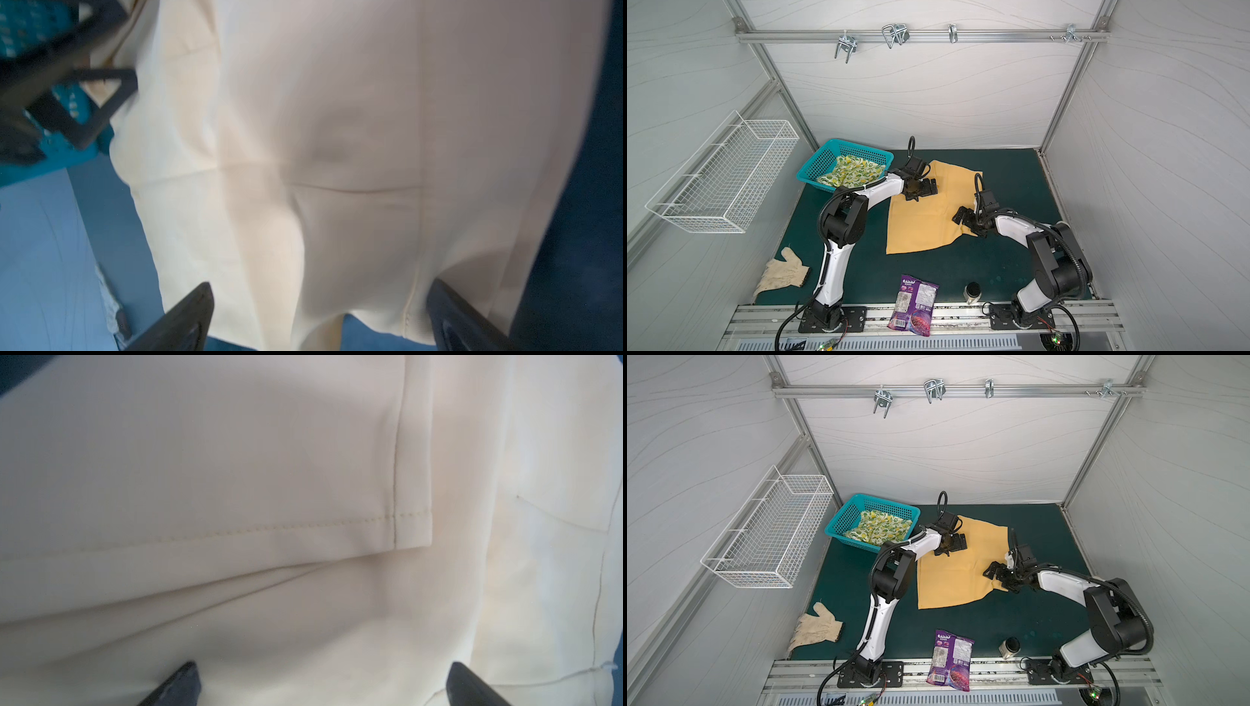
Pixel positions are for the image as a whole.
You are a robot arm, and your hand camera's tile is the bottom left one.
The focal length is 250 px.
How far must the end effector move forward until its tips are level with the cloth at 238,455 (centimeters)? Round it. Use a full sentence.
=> Measured along the approach axis, the fingertips are short of the cloth at 238,455 by 4 cm.
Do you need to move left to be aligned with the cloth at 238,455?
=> Yes
